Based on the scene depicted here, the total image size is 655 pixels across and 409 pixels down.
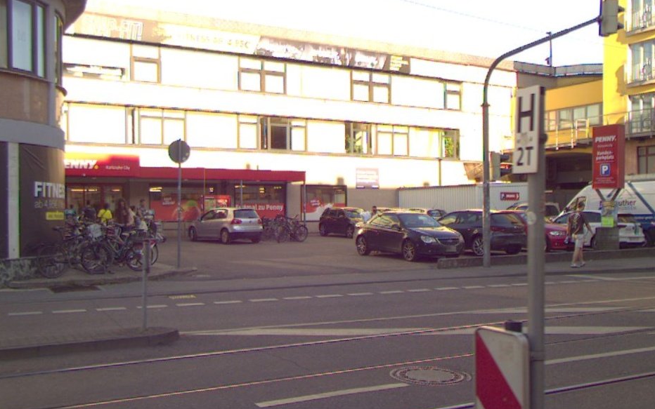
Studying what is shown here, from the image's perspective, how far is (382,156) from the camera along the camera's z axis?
136ft

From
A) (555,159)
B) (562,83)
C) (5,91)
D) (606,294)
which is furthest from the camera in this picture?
(555,159)

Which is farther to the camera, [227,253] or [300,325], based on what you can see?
[227,253]

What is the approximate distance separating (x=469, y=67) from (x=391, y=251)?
86.0 ft

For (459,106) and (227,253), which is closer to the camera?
(227,253)

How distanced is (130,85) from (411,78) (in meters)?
18.0

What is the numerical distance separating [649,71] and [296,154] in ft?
62.6

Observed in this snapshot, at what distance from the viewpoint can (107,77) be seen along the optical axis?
3258 cm

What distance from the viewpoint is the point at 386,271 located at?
1674cm

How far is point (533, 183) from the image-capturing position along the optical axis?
8.15ft

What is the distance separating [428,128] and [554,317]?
34.7m

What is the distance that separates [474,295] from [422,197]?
27.2 metres

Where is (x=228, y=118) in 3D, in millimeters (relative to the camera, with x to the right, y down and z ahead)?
(-5290, -4380, 36544)

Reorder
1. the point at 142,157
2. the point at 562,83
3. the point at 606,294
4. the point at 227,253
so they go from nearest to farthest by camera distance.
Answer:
the point at 606,294
the point at 227,253
the point at 142,157
the point at 562,83

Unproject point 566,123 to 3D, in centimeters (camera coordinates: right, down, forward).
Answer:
(1459, -478, 4292)

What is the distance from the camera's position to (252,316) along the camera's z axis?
10180mm

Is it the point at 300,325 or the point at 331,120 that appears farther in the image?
the point at 331,120

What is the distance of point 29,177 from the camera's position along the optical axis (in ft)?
48.3

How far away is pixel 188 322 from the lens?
31.8ft

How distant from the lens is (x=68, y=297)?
12955 mm

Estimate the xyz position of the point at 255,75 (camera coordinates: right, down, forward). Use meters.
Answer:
(-3.92, -6.70, 37.27)

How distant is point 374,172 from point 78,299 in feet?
96.7

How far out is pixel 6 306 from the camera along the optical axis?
1148 cm
